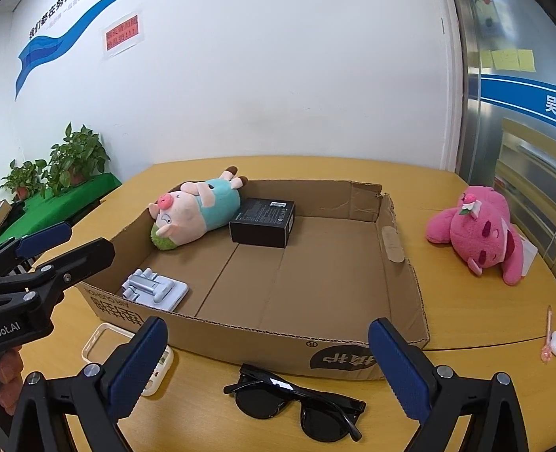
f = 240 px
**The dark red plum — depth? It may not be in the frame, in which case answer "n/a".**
n/a

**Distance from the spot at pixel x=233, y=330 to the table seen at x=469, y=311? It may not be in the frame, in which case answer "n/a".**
~336 millimeters

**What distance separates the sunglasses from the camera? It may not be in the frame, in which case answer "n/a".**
~169 millimeters

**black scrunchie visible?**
nope

